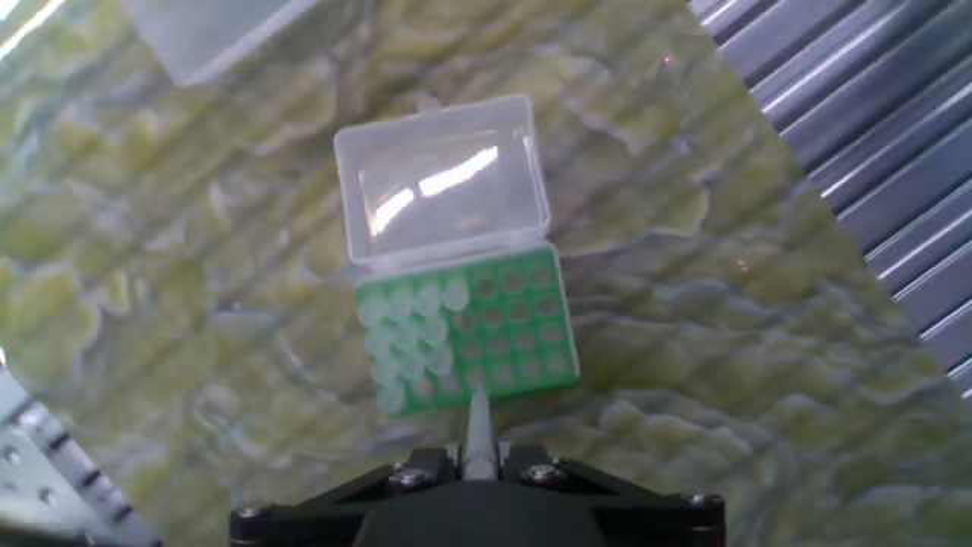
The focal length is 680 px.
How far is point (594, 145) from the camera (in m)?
0.532
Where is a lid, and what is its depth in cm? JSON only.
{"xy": [444, 195], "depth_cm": 54.1}
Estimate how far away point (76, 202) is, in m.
0.554
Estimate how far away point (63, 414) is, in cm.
58.0
